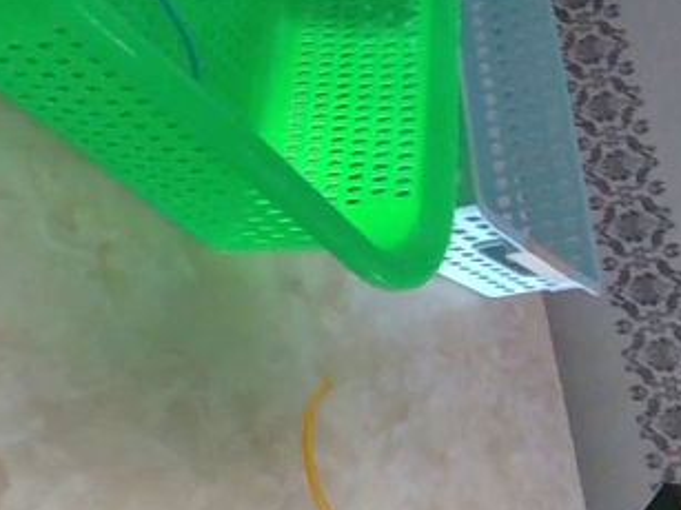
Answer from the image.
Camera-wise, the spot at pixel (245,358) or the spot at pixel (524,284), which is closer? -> the spot at pixel (245,358)
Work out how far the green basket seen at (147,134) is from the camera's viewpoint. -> 29.9cm
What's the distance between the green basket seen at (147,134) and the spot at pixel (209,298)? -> 11.2cm
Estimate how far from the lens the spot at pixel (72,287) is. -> 32.4cm
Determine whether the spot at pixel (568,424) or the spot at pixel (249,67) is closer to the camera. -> the spot at pixel (249,67)
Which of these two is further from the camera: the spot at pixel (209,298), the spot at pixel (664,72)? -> the spot at pixel (664,72)
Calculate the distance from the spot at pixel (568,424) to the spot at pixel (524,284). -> 26.9cm
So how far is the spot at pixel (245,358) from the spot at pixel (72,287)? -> 10.5cm
